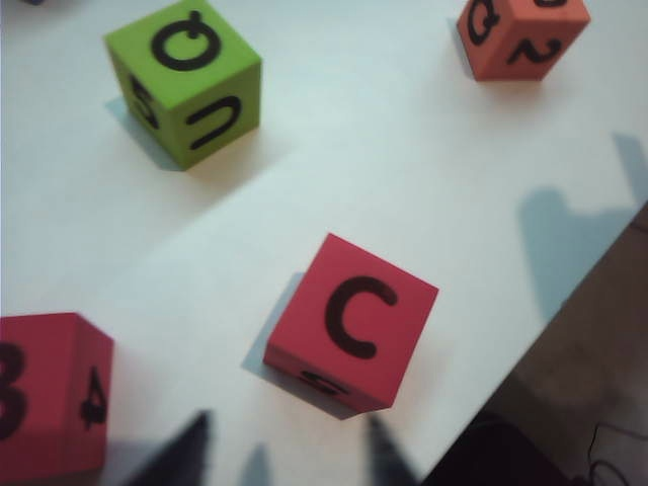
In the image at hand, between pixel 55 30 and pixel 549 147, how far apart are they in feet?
0.988

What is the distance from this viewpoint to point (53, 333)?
15.4cm

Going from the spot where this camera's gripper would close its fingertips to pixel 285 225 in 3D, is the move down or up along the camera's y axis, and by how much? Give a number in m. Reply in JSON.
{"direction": "up", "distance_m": 0.048}

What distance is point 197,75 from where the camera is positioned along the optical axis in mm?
205

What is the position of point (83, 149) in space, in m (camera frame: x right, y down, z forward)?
(-0.127, -0.049, 0.236)

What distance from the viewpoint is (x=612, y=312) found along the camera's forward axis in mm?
1088

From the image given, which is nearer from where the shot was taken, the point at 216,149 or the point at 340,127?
the point at 216,149

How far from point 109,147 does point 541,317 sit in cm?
24.1

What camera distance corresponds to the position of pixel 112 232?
222mm

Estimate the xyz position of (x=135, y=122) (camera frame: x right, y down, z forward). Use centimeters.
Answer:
(-10.6, -6.6, 24.8)

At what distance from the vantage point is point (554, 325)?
104.8 cm

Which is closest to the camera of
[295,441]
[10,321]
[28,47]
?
[10,321]

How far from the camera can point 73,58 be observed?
0.842 ft

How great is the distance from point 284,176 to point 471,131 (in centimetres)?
12.2

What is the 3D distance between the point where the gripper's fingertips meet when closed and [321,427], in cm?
11.6

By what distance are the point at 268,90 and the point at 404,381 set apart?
179 mm

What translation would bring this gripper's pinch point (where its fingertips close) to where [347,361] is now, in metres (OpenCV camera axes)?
(0.015, 0.005, 0.071)

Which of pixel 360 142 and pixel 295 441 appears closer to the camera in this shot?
pixel 295 441

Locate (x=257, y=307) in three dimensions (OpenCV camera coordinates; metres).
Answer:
(-0.036, 0.030, 0.219)

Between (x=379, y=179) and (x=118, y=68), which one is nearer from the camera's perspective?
(x=118, y=68)

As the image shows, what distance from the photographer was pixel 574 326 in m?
1.056

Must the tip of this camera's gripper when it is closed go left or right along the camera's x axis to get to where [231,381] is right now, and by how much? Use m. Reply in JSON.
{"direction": "left", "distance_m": 0.036}

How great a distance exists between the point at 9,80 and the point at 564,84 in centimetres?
33.7

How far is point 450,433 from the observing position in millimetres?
211

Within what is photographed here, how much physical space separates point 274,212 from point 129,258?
7.4 cm

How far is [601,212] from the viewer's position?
27.6 centimetres

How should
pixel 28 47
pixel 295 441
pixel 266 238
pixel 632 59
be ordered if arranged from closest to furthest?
pixel 295 441, pixel 266 238, pixel 28 47, pixel 632 59
